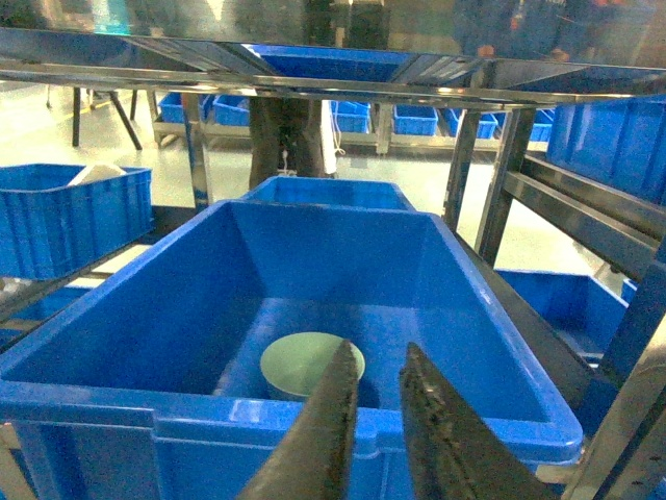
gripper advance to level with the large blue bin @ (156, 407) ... 7.6 cm.
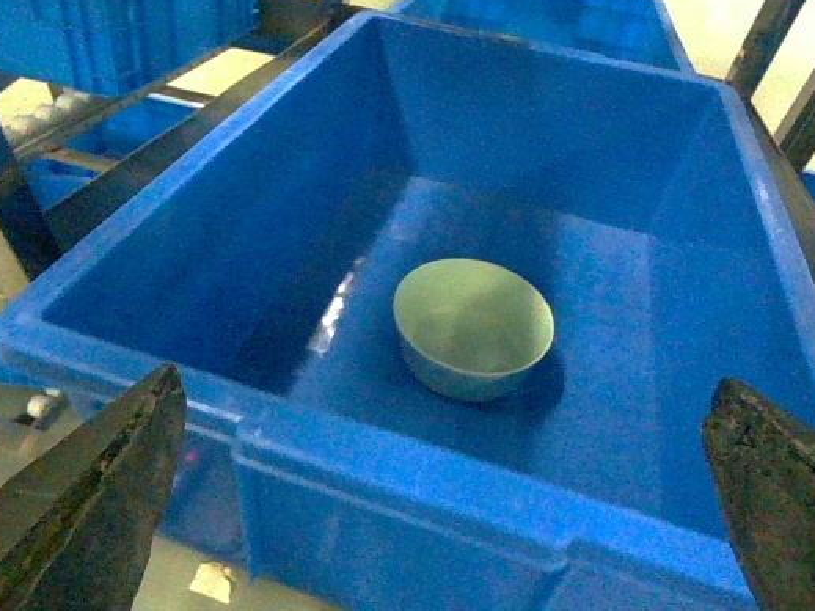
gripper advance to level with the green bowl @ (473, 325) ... 34.7 cm.
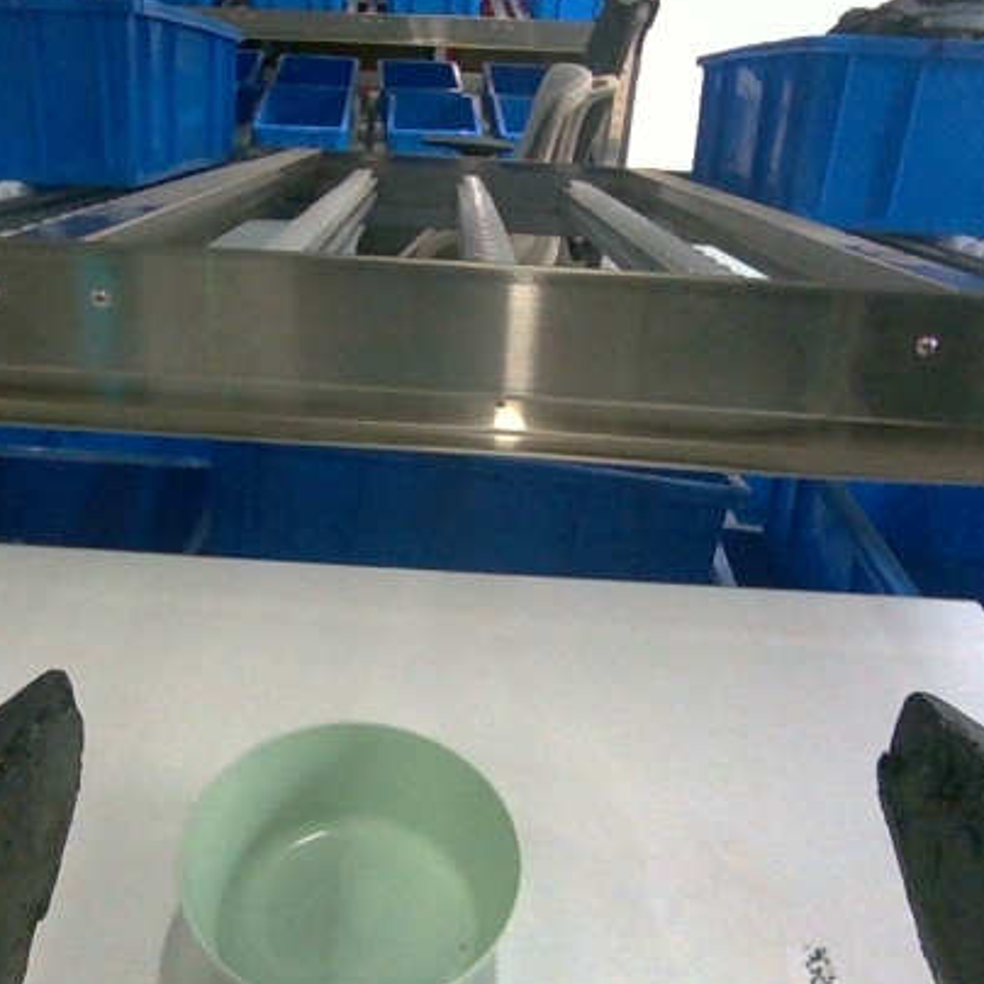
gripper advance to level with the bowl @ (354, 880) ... 18.0 cm.
